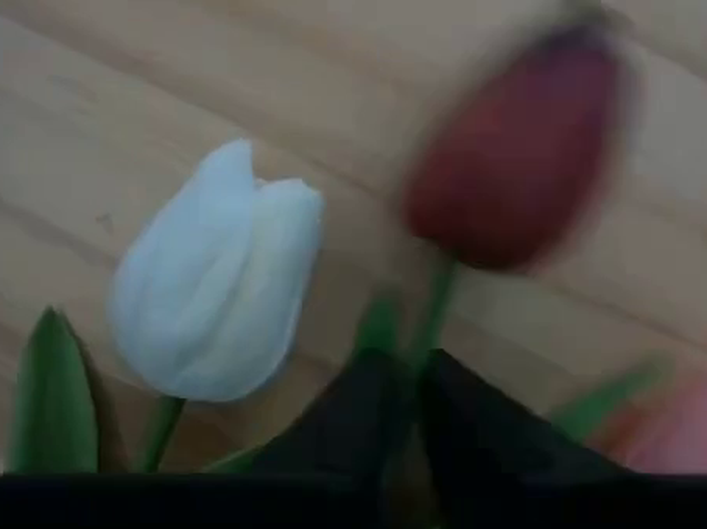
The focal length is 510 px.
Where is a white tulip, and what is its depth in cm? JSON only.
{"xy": [212, 279], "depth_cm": 8.9}
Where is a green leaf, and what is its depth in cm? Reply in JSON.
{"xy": [56, 433], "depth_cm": 10.8}
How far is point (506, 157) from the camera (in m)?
0.081
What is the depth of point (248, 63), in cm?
10.9
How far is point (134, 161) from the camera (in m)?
0.109
